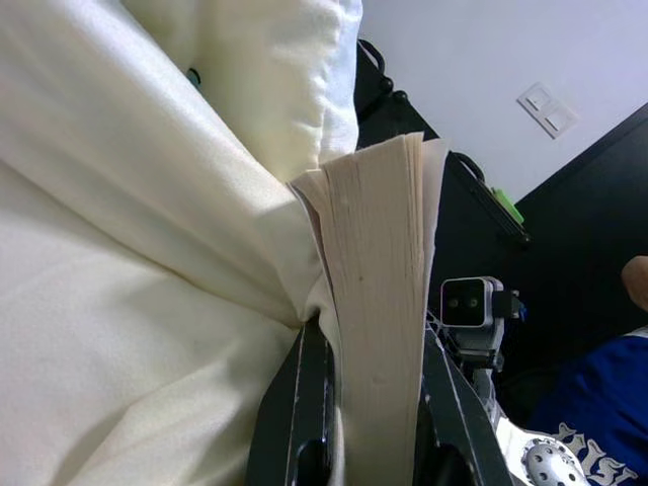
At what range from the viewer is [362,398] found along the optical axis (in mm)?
79

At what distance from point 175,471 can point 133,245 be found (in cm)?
5.4

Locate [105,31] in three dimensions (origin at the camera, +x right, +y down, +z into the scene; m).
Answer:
(-0.047, -0.044, 0.086)

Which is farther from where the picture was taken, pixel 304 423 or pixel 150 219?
pixel 150 219

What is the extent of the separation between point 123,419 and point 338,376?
4.2 cm

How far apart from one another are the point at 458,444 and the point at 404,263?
0.031m

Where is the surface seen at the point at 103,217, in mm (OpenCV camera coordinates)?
(-55, -6, 101)

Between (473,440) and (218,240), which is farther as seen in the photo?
(218,240)

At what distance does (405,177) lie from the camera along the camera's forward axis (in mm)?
75

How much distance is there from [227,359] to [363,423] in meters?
0.034

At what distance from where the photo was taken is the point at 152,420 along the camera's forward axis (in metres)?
0.078

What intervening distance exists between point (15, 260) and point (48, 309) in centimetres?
1.5

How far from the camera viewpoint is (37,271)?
0.089 meters

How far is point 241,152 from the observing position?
0.324 ft

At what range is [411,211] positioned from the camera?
75 millimetres

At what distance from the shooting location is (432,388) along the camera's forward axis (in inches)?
2.87

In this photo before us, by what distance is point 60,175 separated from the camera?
3.85 inches

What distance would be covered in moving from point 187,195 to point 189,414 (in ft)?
0.159

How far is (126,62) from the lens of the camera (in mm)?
87

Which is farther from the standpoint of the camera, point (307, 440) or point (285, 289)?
point (285, 289)

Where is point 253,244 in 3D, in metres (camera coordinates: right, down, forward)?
(-0.018, 0.001, 0.100)
